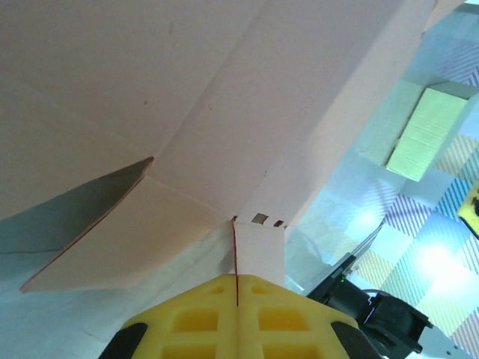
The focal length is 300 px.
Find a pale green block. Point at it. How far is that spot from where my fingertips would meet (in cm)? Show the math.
Where the fingertips would meet: pixel (237, 291), depth ~ 9.3 cm
Pale green block: pixel (436, 115), depth ~ 31.5 cm
Ahead = object depth - fingertip depth = 31.5 - 9.3 = 22.2 cm
Right of the fingertips ~ 21.7 cm
Down from the fingertips ~ -10.5 cm
Straight-line distance = sqrt(ahead**2 + right**2 + down**2) = sqrt(22.2**2 + 21.7**2 + (-10.5)**2) = 32.8 cm
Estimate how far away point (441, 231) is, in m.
0.681
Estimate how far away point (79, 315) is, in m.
0.100
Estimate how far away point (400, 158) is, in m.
0.352
